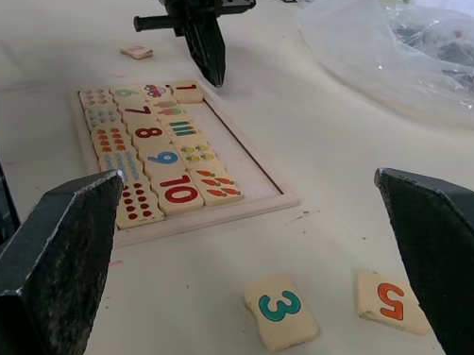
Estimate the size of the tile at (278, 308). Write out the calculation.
Actual span ≈ 3.6 cm
Endpoints: (264, 278), (295, 343)
Apparent span = √((295 - 264)² + (343 - 278)²) = 72 px
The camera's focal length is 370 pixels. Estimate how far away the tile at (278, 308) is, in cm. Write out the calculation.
Distance = focal length × actual span / apparent span = 370 × 3.6 / 72 = 18.5 cm
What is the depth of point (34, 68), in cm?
38.6
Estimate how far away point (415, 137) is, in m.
0.355
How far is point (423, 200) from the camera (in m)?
0.080
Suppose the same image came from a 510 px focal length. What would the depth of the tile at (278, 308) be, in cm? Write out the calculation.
Distance = focal length × actual span / apparent span = 510 × 3.6 / 72 = 25.5 cm
